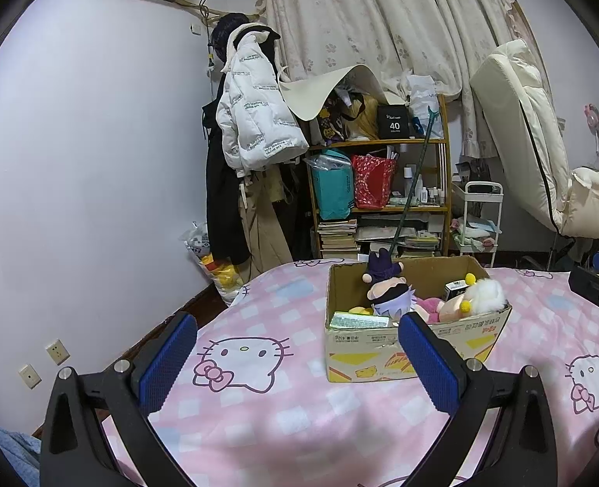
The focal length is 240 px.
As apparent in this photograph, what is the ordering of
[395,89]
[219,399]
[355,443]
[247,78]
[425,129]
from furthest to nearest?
[395,89] > [425,129] > [247,78] > [219,399] > [355,443]

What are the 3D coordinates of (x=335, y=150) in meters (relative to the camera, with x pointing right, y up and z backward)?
(0.170, 0.435, -1.052)

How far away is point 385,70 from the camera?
3.386 feet

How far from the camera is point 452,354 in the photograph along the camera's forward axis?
6.8 centimetres

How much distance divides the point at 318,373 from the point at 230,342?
0.18 metres

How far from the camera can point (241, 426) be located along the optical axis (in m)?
0.23

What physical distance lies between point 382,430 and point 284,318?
0.28m

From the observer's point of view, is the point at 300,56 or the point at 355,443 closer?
the point at 355,443

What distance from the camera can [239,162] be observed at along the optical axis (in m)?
0.94

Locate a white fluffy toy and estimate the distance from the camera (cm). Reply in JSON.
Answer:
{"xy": [486, 296], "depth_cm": 21.1}

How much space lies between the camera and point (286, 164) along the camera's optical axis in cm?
125.3

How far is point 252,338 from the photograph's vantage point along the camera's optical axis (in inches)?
15.72

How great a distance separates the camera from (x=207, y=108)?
95.3 centimetres

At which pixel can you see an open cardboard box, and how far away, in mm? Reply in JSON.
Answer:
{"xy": [383, 349], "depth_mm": 240}

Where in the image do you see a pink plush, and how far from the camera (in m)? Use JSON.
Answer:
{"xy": [429, 304], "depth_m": 0.310}

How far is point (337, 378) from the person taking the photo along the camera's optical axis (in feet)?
0.90

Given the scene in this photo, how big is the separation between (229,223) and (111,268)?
589 mm

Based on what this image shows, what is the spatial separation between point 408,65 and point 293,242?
3.953 ft

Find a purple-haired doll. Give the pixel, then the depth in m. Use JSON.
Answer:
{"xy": [391, 298], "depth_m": 0.301}

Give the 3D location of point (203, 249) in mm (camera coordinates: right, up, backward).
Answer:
(-467, -31, -1099)

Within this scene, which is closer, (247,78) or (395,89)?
(247,78)
